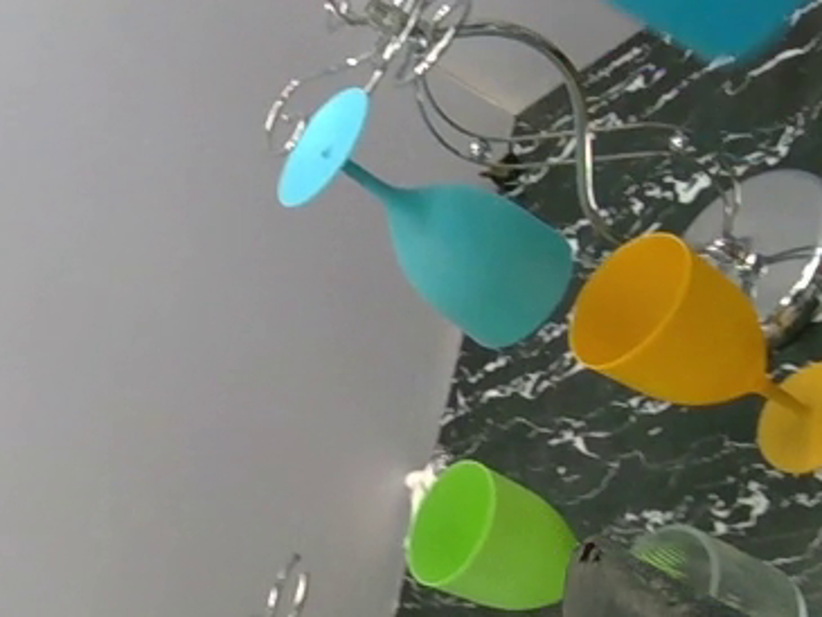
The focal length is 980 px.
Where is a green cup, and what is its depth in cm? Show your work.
Location: (487, 546)
Opposite edges: (473, 599), (514, 482)
Apparent size = √((514 - 473)² + (599 - 482)²) = 124 px
Real size ≈ 7.4 cm
Distance from the camera = focal length · real size / apparent size = 980 · 7.4 / 124 = 58.5 cm
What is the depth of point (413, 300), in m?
1.018
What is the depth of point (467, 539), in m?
0.632
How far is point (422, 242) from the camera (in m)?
0.567
